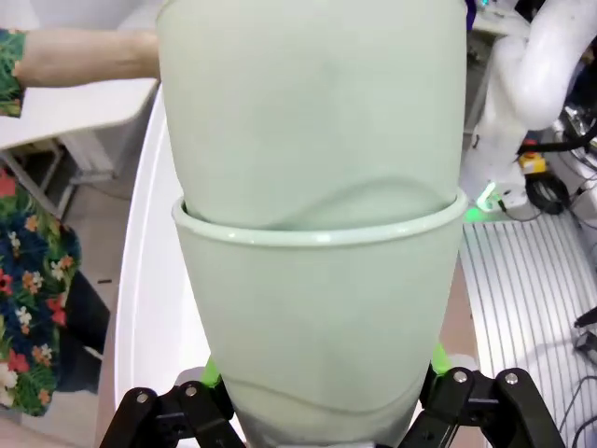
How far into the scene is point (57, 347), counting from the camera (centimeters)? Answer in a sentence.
The camera is separated from point (57, 347) by 49.8 cm.
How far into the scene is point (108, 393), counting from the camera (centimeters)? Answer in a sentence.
The camera is separated from point (108, 393) by 43.6 cm.
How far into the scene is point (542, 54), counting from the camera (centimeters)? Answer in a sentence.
The camera is separated from point (542, 54) by 42.3 cm.
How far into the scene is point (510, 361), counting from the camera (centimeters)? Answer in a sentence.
The camera is separated from point (510, 361) by 56.8 cm.
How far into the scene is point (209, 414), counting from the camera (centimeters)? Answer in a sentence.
The camera is separated from point (209, 414) by 8.4 cm.
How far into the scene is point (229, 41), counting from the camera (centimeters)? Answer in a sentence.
The camera is separated from point (229, 41) by 5.1 cm.
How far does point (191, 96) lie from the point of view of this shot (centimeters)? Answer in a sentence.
The distance between the lens and point (191, 96) is 5.9 cm.
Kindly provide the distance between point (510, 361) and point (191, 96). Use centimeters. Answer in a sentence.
Between point (510, 361) and point (191, 96), the distance is 74.5 cm.
